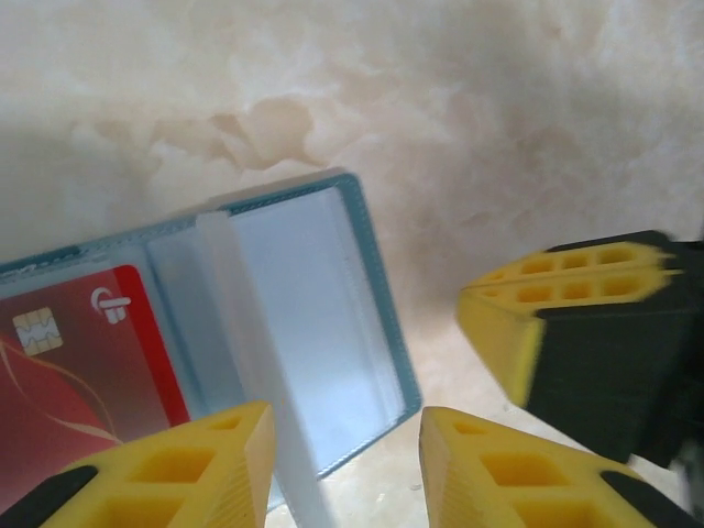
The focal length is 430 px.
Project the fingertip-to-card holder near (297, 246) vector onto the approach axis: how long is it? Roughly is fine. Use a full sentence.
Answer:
The gripper's remaining advance to be level with the card holder near (297, 246) is 75 millimetres.
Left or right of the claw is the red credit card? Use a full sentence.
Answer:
The side of the gripper that the red credit card is on is the left.
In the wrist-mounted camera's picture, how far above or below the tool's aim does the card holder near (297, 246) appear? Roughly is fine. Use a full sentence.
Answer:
The vertical component of the card holder near (297, 246)'s offset from the gripper axis, in the wrist image, is 10 millimetres up.
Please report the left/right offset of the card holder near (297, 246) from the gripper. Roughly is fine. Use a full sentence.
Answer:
The lateral offset of the card holder near (297, 246) from the gripper fingertips is 18 millimetres to the left.
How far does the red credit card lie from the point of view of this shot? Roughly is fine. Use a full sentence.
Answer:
Judging by eye, the red credit card is 115 millimetres from the camera.
